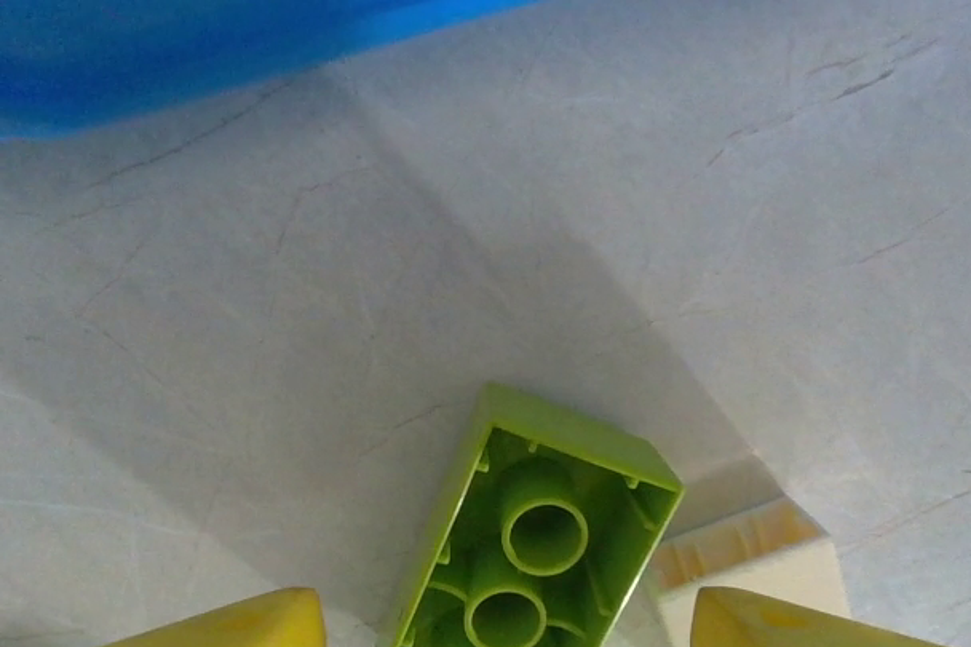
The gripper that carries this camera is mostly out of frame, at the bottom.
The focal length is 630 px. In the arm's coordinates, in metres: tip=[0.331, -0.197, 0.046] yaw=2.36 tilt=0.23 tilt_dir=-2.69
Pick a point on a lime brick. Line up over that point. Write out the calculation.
Lime brick: pixel (519, 599)
Going straight down, the gripper lands at: (504, 603)
Error right in the image ≈ 0.003 m
Error up in the image ≈ -0.003 m
Image right, in the arm's axes = (cos(yaw), sin(yaw)) = (cos(2.36), sin(2.36)) = (-0.710, 0.704)
Image up, in the arm's axes = (-sin(yaw), cos(yaw)) = (-0.704, -0.710)
Move = error right * image right + error up * image up = 0.003 * (-0.710, 0.704) + (-0.003) * (-0.704, -0.710) = (0.000, 0.004) m
Goal = tip + move = (0.331, -0.197) + (0.000, 0.004) = (0.331, -0.193) m
Distance to move = sqrt(0.000^2 + 0.004^2) = 0.004 m
Lined up before the move (within 0.02 m)? 0.004 < 0.02, so yes
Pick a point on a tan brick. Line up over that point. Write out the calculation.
Tan brick: pixel (751, 553)
Going straight down, the gripper lands at: (504, 603)
Error right in the image ≈ 0.043 m
Error up in the image ≈ 0.002 m
Image right, in the arm's axes = (cos(yaw), sin(yaw)) = (cos(2.36), sin(2.36)) = (-0.710, 0.704)
Image up, in the arm's axes = (-sin(yaw), cos(yaw)) = (-0.704, -0.710)
Move = error right * image right + error up * image up = 0.043 * (-0.710, 0.704) + 0.002 * (-0.704, -0.710) = (-0.032, 0.029) m
Goal = tip + move = (0.331, -0.197) + (-0.032, 0.029) = (0.299, -0.168) m
Distance to move = sqrt((-0.032)^2 + 0.029^2) = 0.043 m
Lined up before the move (within 0.02 m)? 0.043 >= 0.02, so no
